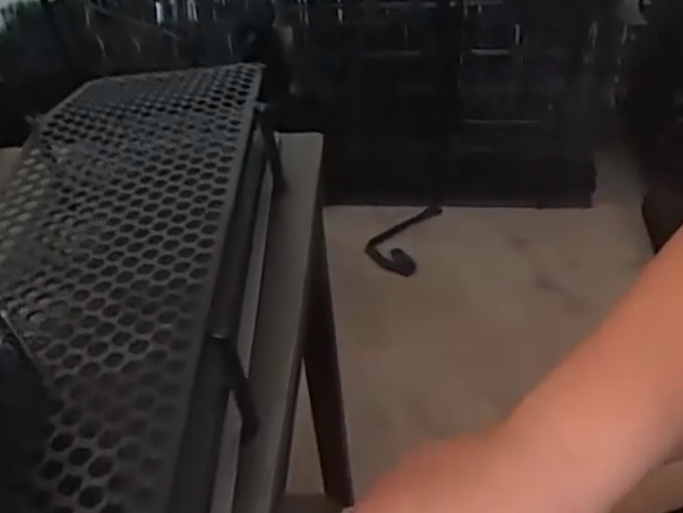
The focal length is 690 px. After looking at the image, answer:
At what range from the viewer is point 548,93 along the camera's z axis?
119.1 centimetres

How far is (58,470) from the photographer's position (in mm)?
242

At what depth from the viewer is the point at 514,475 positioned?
269 mm

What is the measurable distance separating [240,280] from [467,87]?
94.5 centimetres

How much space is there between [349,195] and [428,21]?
0.370 metres

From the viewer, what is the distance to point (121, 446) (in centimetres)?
24.9

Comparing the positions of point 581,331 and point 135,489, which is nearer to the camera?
point 135,489

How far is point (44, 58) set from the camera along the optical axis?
114.4cm

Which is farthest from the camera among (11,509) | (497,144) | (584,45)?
(497,144)

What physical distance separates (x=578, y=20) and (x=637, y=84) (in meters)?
0.162

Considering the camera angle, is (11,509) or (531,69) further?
(531,69)

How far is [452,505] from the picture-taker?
0.269 meters

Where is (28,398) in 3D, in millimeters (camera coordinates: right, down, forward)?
(-123, 56, 271)

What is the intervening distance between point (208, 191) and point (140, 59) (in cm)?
94.8

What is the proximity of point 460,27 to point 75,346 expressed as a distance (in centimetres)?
97.0

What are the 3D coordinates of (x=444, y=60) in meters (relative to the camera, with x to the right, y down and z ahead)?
(0.173, -0.328, 1.157)

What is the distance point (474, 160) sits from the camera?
126.4 cm

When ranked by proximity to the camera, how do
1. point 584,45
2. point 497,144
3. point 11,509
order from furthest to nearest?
1. point 497,144
2. point 584,45
3. point 11,509

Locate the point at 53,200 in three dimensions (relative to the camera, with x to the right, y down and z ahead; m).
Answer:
(-0.166, -0.032, 0.397)

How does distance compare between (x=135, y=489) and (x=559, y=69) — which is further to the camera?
(x=559, y=69)

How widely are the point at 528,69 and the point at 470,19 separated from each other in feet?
0.458

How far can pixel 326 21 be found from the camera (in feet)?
3.678

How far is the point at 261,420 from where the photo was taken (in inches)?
13.77
